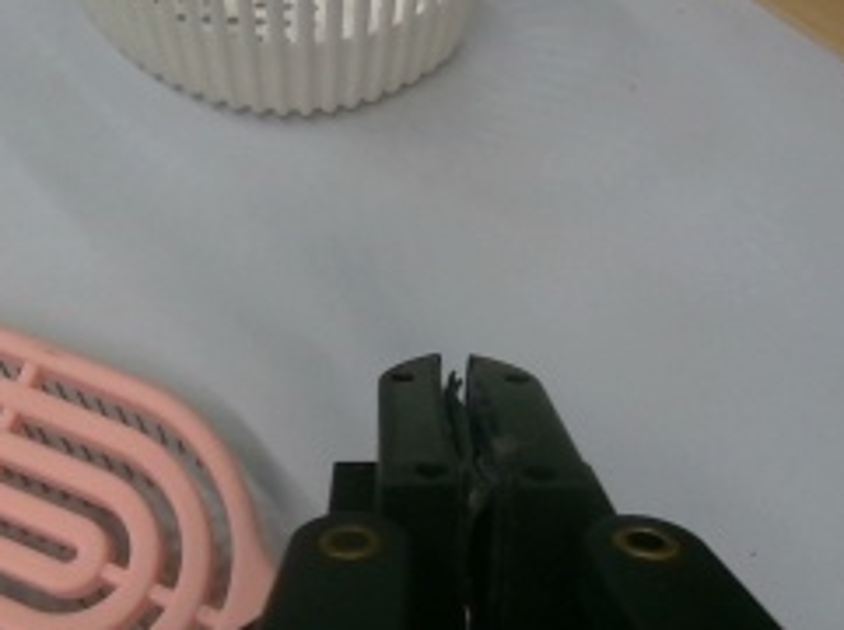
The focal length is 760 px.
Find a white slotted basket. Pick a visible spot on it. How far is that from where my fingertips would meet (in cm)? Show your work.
Where the fingertips would meet: at (437, 425), depth ≈ 11.2 cm
White slotted basket: at (281, 40), depth ≈ 20.9 cm
Forward = object depth − fingertip depth = 20.9 − 11.2 = 9.7 cm
Right of the fingertips ≈ -3.5 cm
Down from the fingertips ≈ -10.0 cm
Straight-line distance = √(forward² + right² + down²) = √(9.7² + (-3.5)² + (-10.0)²) = 14.4 cm
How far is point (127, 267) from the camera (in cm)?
21.0
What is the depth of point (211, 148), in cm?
23.1
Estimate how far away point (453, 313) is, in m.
0.211
